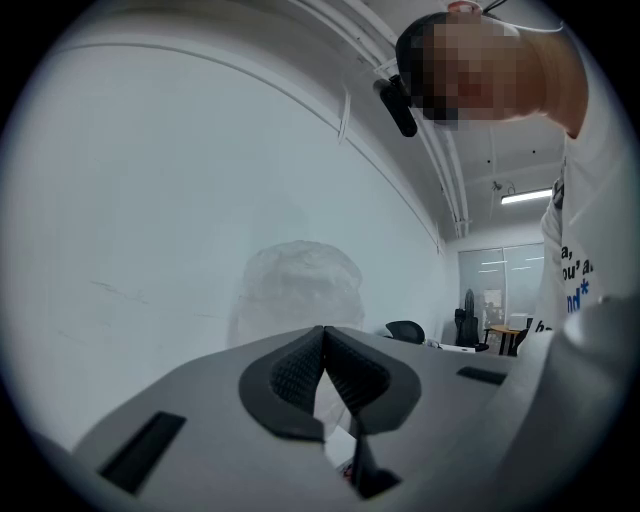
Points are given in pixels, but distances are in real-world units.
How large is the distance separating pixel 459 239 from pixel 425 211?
7.665 ft

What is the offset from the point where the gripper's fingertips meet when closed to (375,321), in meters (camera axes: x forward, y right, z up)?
(0.661, 0.296, -0.334)

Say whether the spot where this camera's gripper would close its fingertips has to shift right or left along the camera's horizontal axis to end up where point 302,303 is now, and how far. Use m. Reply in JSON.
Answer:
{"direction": "left", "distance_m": 0.037}

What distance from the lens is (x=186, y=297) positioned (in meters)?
0.286

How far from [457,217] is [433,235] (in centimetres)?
94.1

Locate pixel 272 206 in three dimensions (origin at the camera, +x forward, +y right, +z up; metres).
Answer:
(0.461, -0.156, 0.148)

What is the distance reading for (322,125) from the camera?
2.155ft

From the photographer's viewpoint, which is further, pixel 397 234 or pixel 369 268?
pixel 397 234

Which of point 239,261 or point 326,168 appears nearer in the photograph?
point 239,261

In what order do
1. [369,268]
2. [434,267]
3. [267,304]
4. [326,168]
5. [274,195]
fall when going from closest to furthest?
[267,304] < [274,195] < [326,168] < [369,268] < [434,267]

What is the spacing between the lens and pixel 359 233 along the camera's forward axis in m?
0.742

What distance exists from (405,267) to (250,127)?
1295mm

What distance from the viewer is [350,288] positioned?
262 millimetres

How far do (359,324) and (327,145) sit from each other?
2.570 feet

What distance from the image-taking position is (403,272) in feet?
3.557

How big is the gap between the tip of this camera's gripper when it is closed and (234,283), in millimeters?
353

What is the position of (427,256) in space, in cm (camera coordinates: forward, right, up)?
(165.0, 132.6, -5.2)

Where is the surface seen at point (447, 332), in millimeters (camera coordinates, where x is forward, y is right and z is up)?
(2725, 3034, -1930)

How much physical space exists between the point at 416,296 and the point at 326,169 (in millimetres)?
1355

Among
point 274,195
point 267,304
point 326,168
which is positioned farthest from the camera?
point 326,168

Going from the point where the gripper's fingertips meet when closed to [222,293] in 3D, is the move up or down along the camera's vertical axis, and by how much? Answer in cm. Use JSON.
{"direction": "down", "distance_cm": 5.4}

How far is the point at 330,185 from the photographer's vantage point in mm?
642

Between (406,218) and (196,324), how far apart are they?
153.6 centimetres

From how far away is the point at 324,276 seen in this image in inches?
9.60

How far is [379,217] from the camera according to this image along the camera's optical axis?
2.951 feet

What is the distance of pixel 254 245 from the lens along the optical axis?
1.357 ft

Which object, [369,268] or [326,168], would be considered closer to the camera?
[326,168]
